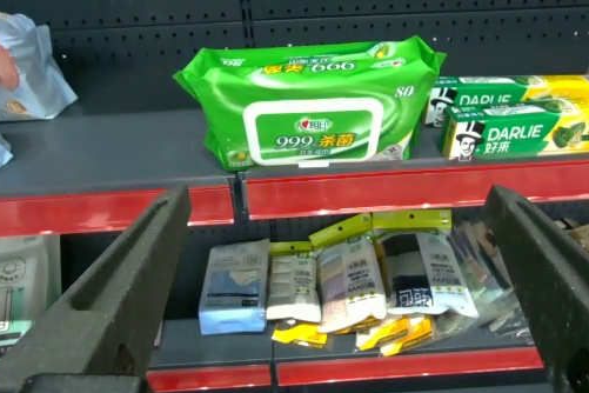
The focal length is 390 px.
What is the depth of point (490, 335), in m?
0.65
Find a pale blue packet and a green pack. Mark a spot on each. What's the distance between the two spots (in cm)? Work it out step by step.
Pale blue packet: at (233, 293), depth: about 72.3 cm
Green pack: at (312, 105), depth: about 31.1 cm
Gap across the image: about 27.5 cm
Depth gap = 72.3 - 31.1 = 41.2 cm
Distance = sqrt(gap across the image^2 + depth gap^2) = sqrt(27.5^2 + 41.2^2) = 49.5 cm
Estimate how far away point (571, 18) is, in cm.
58.0
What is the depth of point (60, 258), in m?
0.80
